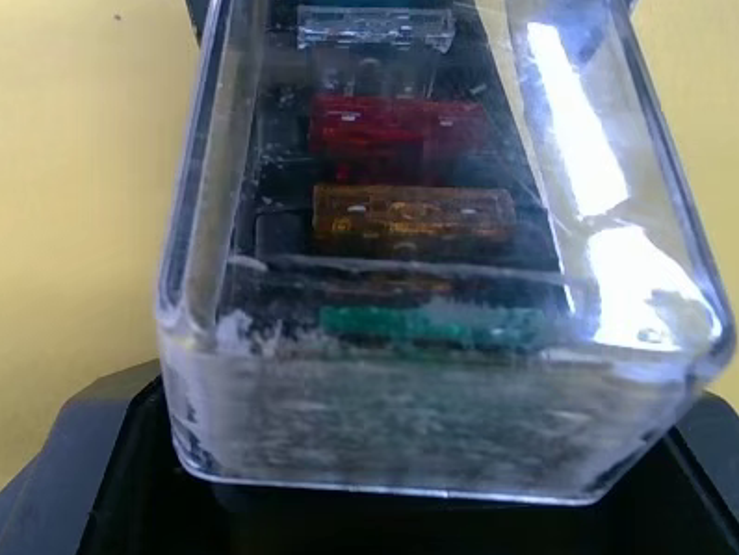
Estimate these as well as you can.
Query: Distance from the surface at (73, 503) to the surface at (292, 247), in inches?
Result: Approx. 1.2 inches
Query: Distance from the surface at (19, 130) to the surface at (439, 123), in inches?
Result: Approx. 4.0 inches
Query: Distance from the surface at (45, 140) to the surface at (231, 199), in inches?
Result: Approx. 3.6 inches
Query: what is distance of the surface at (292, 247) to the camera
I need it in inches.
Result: Approx. 2.4 inches
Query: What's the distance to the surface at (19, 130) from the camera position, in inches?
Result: Approx. 5.5 inches
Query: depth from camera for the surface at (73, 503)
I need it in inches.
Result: Approx. 2.4 inches
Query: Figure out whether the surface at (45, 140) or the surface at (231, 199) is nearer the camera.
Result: The surface at (231, 199)
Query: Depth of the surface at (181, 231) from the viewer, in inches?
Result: Approx. 2.4 inches
